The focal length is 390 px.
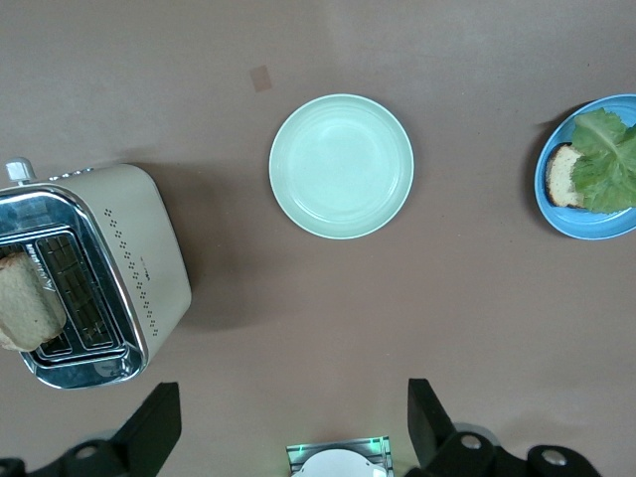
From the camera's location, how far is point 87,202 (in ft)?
1.332

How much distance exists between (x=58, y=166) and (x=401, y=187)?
0.503 meters

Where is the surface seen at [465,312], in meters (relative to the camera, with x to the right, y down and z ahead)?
(0.235, 0.114, 0.625)

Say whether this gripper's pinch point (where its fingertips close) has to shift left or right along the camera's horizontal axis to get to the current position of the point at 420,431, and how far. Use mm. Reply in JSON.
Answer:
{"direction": "right", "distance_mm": 44}

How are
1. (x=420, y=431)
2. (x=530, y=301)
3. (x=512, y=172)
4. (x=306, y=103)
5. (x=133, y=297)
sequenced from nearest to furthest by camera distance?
(x=420, y=431), (x=133, y=297), (x=306, y=103), (x=512, y=172), (x=530, y=301)

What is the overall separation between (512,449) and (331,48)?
0.761 meters

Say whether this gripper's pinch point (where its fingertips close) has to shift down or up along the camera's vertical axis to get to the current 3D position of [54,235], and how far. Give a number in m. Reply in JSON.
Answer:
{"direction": "up", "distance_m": 0.070}

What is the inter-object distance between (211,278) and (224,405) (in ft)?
0.839

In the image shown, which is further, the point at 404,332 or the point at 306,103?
the point at 404,332

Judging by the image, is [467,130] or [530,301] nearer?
[467,130]

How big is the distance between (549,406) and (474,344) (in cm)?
19.8

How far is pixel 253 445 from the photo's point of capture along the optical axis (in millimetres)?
731

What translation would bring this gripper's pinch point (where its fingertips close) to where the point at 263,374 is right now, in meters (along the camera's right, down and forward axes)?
(-0.090, 0.169, 0.512)

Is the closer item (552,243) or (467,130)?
(467,130)

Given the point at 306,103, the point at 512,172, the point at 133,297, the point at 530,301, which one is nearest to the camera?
the point at 133,297

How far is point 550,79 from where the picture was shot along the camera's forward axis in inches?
19.96

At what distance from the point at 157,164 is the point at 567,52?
1.895 feet

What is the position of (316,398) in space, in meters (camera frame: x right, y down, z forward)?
(-0.008, 0.281, 0.690)

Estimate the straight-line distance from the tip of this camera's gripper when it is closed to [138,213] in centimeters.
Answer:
40.5

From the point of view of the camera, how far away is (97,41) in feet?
1.657

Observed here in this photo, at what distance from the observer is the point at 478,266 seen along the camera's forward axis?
1.962ft

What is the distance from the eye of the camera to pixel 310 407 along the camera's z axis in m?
0.697

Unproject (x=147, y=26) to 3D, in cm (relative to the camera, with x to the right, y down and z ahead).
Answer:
(-22.6, -28.2, 49.8)

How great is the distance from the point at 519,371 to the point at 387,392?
0.755 ft

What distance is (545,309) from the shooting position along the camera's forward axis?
2.034 feet

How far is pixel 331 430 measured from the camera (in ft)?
2.342

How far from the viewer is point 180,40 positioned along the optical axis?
50.3 cm
